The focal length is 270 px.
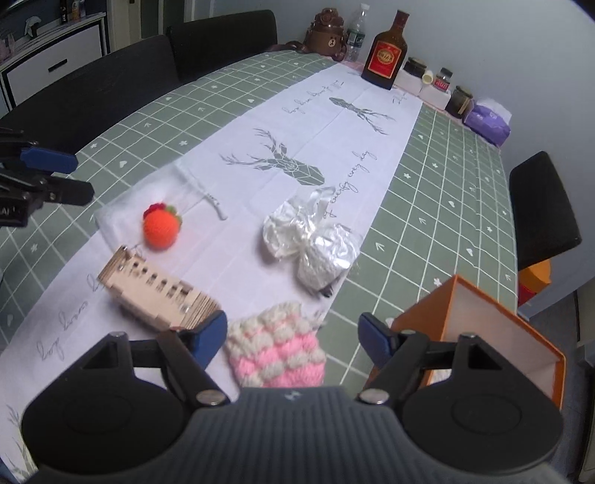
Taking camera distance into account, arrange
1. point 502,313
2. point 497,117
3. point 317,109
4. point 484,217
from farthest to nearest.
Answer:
point 497,117 → point 317,109 → point 484,217 → point 502,313

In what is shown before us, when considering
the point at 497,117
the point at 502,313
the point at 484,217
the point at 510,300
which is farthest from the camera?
the point at 497,117

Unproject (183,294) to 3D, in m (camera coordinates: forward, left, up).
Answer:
(0.210, 0.087, -0.035)

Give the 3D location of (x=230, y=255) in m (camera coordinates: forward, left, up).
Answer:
(0.320, 0.072, -0.006)

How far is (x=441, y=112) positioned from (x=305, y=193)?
0.645 meters

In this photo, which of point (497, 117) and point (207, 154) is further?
point (497, 117)

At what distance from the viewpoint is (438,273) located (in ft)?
1.188

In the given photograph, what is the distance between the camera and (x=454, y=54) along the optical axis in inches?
23.79

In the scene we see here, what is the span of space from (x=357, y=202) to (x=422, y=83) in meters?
0.608

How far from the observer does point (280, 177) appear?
15.84 inches

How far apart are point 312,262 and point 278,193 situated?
137 mm

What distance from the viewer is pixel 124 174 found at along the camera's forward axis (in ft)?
1.171

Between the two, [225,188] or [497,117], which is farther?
[497,117]

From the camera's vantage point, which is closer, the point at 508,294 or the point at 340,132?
the point at 508,294

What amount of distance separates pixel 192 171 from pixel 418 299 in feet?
1.183

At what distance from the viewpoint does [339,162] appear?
44.6cm

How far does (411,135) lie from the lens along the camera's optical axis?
560mm

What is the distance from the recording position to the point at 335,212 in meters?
0.385

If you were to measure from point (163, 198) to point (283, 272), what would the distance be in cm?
19.1

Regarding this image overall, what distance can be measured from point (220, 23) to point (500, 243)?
33.07 inches

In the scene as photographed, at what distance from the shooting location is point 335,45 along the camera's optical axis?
72.7cm

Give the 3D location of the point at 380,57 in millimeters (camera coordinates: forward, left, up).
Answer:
(616, -247, 540)

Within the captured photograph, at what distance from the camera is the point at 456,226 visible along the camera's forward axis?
42.5 centimetres
